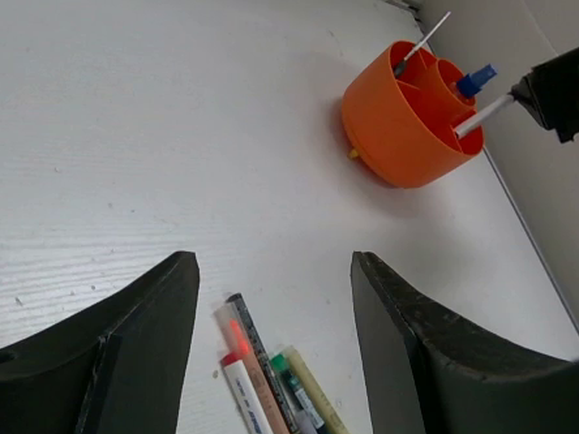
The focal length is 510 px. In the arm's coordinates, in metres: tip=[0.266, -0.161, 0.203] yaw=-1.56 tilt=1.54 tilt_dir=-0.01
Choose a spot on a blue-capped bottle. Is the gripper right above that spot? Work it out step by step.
Blue-capped bottle: pixel (472, 82)
Spot straight below the gripper: (71, 412)
Offset right in the image ~ 0.270 m
Offset up in the image ~ 0.324 m
Image right, in the arm's axes = (cos(yaw), sin(yaw)) = (cos(-1.56), sin(-1.56)) = (0.011, -1.000)
Image up, in the arm's axes = (-sin(yaw), cos(yaw)) = (1.000, 0.011)
Move = offset right * image right + offset up * image up = 0.270 * (0.011, -1.000) + 0.324 * (1.000, 0.011) = (0.327, -0.266) m
New position = tip + move = (0.266, -0.161) + (0.327, -0.266) = (0.593, -0.427) m
Length of the move = sqrt(0.327**2 + (-0.266)**2) = 0.422 m
Lined up (within 0.02 m)? 0.422 >= 0.02, so no
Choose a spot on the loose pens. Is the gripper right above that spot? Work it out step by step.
Loose pens: pixel (287, 420)
Spot straight below the gripper: (71, 412)
Offset right in the image ~ 0.141 m
Offset up in the image ~ 0.015 m
Image right, in the arm's axes = (cos(yaw), sin(yaw)) = (cos(-1.56), sin(-1.56)) = (0.011, -1.000)
Image up, in the arm's axes = (-sin(yaw), cos(yaw)) = (1.000, 0.011)
Move = offset right * image right + offset up * image up = 0.141 * (0.011, -1.000) + 0.015 * (1.000, 0.011) = (0.017, -0.141) m
New position = tip + move = (0.266, -0.161) + (0.017, -0.141) = (0.283, -0.302) m
Length of the move = sqrt(0.017**2 + (-0.141)**2) = 0.142 m
Lined up (within 0.02 m)? 0.142 >= 0.02, so no
